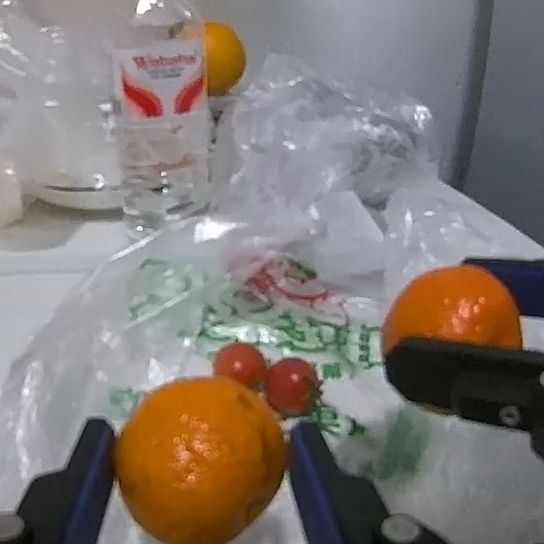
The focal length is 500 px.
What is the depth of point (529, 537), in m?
0.174
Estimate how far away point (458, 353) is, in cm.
10.8
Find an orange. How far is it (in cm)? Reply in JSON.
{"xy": [200, 451], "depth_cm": 10.5}
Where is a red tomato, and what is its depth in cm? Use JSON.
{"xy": [290, 381], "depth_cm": 23.6}
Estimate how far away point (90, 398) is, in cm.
23.9
